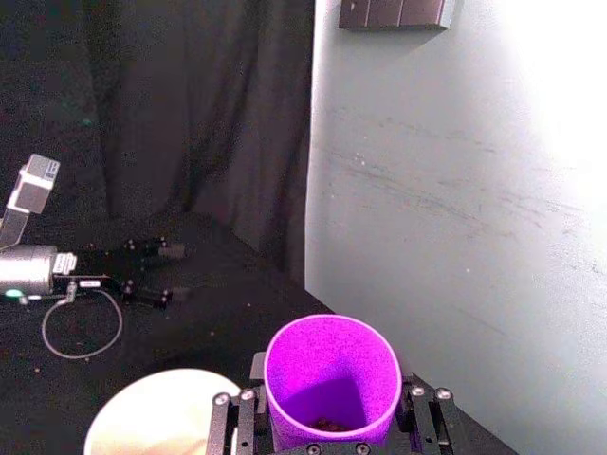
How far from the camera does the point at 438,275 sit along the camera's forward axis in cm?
80.1

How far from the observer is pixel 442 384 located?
0.849 m

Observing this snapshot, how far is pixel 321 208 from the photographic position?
3.501 feet

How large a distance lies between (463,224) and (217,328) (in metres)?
0.505

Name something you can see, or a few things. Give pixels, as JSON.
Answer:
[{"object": "mung beans", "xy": [330, 425]}]

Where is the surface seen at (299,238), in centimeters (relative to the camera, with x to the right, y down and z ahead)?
(-1.0, 2.8, 101.4)

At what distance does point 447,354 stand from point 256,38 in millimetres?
858

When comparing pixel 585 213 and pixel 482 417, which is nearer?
pixel 585 213

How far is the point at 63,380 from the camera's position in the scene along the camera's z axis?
17.07 inches

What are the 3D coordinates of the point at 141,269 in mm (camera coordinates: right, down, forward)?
(-203, 52, 469)

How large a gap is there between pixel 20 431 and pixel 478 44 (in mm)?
854

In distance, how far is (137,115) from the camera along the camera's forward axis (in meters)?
0.816

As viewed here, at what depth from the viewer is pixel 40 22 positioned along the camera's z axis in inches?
26.33

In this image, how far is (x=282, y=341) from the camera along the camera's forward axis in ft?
0.504

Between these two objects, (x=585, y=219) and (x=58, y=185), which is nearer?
(x=585, y=219)

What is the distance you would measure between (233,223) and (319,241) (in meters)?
0.253

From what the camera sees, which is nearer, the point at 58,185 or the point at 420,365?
the point at 58,185

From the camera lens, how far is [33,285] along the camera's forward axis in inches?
16.24
